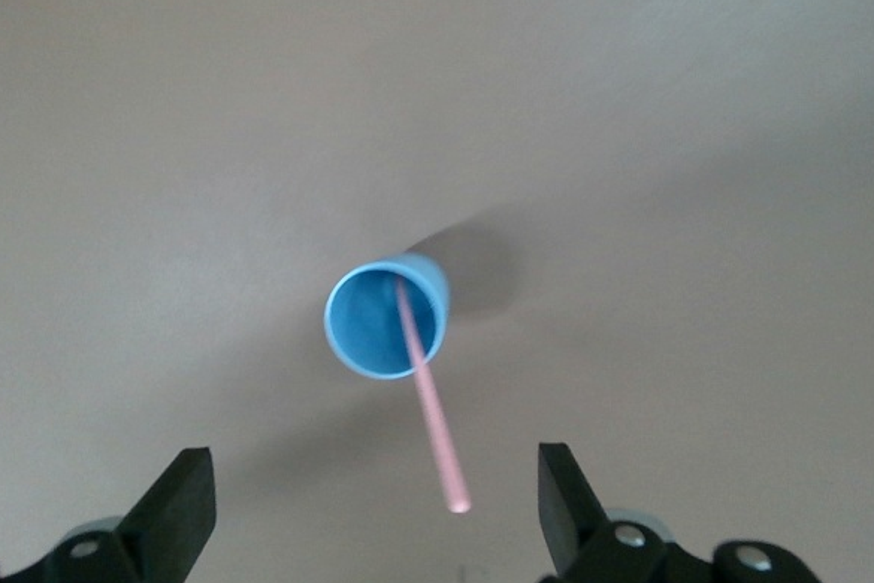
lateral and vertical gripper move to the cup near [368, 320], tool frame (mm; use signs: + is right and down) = (-23, 29)
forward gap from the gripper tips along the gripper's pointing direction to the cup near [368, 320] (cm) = 28.1
